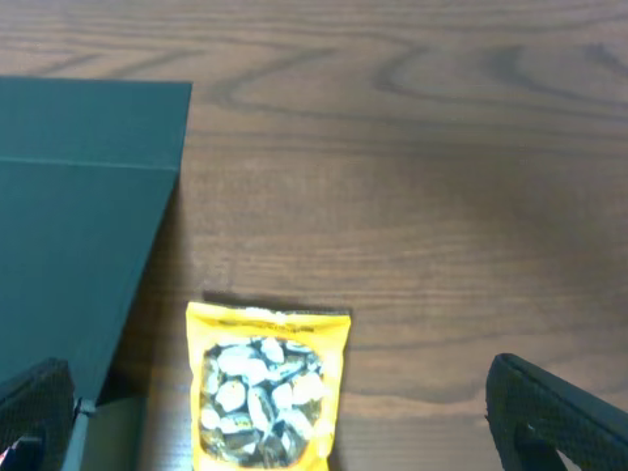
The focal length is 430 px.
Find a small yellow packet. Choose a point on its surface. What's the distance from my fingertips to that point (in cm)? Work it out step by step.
Where the fingertips would meet: at (272, 389), depth: about 9.5 cm
Small yellow packet: at (267, 353), depth: about 27.3 cm
Forward = object depth - fingertip depth = 27.3 - 9.5 = 17.8 cm
Right of the fingertips: about -0.4 cm
Down from the fingertips: about 4.3 cm
Straight-line distance = sqrt(forward^2 + right^2 + down^2) = sqrt(17.8^2 + (-0.4)^2 + 4.3^2) = 18.3 cm
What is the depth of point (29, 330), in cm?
24.8
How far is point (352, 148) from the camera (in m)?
0.329
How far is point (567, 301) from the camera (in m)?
0.293
